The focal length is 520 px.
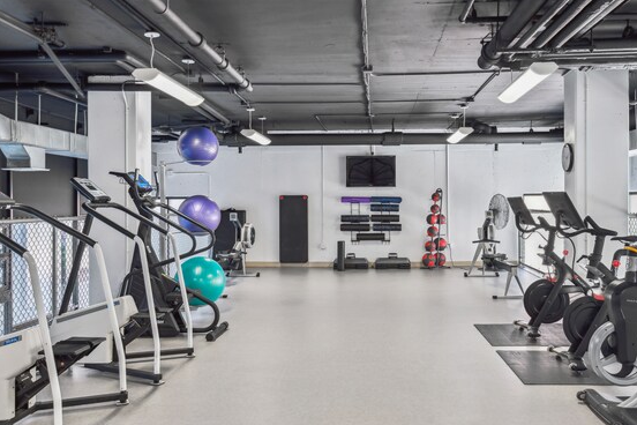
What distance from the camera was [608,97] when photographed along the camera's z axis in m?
6.51

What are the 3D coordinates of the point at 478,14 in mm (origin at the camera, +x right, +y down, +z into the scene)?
(1544, -1912, 5001)

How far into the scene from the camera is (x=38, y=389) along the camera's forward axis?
11.2 feet

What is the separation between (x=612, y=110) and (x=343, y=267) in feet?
21.8

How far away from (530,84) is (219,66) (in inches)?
130

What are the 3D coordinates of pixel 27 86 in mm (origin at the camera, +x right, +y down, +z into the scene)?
(-3877, -1683, 7017)

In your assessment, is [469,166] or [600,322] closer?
[600,322]

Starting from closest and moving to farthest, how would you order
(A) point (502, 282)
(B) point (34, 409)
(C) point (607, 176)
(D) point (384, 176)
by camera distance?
(B) point (34, 409)
(C) point (607, 176)
(A) point (502, 282)
(D) point (384, 176)

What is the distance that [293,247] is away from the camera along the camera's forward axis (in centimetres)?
1267

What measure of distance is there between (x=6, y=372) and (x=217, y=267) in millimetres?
3526

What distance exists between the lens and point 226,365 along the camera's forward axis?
4811 mm

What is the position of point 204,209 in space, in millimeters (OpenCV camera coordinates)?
(-1709, -45, 7927)

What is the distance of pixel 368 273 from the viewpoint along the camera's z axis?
1126 cm

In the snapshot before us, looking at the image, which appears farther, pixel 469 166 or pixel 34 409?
pixel 469 166

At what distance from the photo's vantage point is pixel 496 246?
40.1 feet

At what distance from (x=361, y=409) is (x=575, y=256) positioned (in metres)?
3.98

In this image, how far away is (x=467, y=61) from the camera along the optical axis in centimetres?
661

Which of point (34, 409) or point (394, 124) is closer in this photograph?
point (34, 409)

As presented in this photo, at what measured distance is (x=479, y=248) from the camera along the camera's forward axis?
10.8 m

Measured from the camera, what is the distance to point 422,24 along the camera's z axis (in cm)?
519

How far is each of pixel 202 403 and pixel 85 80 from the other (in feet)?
15.9

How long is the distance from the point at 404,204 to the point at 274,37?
7573 mm

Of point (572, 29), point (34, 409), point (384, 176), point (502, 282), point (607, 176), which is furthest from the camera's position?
point (384, 176)
